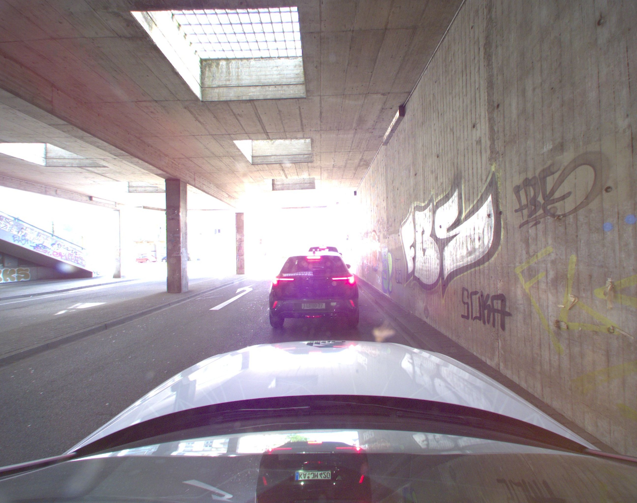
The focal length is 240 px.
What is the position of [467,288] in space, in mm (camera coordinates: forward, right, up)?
(3362, 2031, -529)

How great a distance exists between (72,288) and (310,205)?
13.6m

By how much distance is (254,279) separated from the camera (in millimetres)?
13247

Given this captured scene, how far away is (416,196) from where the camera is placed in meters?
5.09

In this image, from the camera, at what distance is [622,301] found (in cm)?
163

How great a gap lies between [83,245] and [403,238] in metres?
21.8

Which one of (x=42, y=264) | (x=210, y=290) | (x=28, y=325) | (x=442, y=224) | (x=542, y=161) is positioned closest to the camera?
(x=542, y=161)

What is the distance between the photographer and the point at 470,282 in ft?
10.8

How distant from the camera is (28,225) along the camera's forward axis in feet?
45.2

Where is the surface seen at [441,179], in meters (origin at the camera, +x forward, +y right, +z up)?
(4.03, 2.00, 1.18)

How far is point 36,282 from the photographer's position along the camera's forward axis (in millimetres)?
13060

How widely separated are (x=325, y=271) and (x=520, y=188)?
306cm

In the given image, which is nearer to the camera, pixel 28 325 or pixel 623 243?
pixel 623 243

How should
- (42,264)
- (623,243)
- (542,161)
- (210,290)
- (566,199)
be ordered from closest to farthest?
(623,243) < (566,199) < (542,161) < (210,290) < (42,264)

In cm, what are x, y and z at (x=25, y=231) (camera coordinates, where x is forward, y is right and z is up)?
(1207, -1508, 91)

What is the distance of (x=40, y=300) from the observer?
8507mm

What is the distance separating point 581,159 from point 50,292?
666 inches

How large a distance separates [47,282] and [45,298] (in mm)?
6590

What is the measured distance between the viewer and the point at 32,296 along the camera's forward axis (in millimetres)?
9994

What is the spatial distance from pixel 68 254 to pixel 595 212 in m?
21.1

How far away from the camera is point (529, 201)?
2.34m

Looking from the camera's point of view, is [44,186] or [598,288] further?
[44,186]

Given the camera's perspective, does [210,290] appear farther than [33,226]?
No
